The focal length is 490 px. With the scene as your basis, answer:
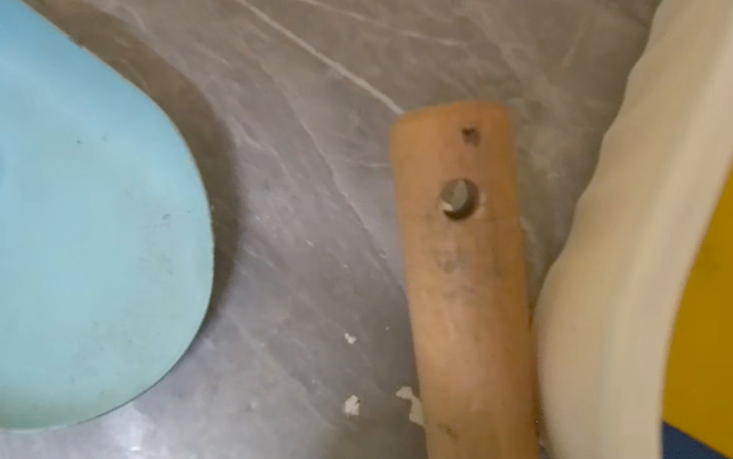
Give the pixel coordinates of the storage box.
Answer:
(616, 283)

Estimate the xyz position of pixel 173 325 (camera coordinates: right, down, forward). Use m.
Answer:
(-0.043, 0.020, 0.110)

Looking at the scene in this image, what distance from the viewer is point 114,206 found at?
0.11 metres

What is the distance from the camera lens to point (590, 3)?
0.13 meters

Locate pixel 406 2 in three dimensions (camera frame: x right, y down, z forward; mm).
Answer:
(10, -52, 126)

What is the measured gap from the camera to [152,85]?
122 millimetres

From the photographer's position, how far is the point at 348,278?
0.12 metres

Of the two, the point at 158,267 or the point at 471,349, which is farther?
the point at 158,267

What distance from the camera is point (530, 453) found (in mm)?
92

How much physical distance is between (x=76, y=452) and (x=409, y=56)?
0.386 ft

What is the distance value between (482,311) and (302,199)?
53mm

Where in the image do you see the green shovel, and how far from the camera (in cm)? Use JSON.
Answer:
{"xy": [471, 321], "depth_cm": 8.8}

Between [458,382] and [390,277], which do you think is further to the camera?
[390,277]

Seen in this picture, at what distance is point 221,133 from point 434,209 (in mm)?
61

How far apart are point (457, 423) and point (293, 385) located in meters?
0.04

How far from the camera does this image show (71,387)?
109mm

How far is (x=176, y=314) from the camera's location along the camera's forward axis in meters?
0.11

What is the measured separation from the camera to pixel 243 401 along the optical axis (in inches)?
4.51
